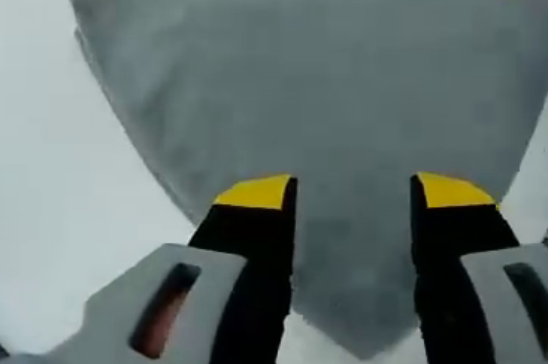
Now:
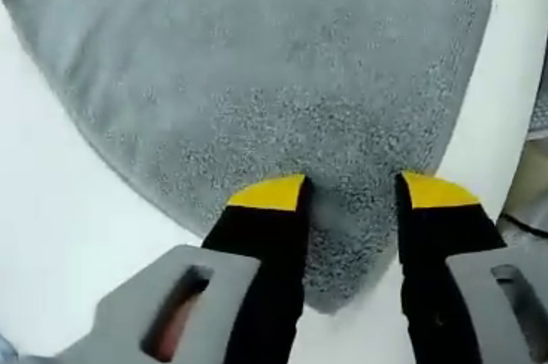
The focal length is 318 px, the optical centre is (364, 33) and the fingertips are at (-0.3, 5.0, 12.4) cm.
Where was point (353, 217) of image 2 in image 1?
[389, 273]
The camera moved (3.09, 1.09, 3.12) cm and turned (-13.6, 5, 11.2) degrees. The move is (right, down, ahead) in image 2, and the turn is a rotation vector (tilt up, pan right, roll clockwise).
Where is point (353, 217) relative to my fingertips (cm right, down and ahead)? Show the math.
In image 1: (389, 273)
Lens distortion: too large to triangulate
Depth: about 11.4 cm
Right of the camera: about -0.5 cm
Down from the camera: about 7.6 cm
Offset = (right, down, depth) - fingertips = (-0.5, 7.6, 11.4) - (-0.3, 5.0, 12.4) = (-0.2, 2.6, -1.0) cm
Between the fingers? no
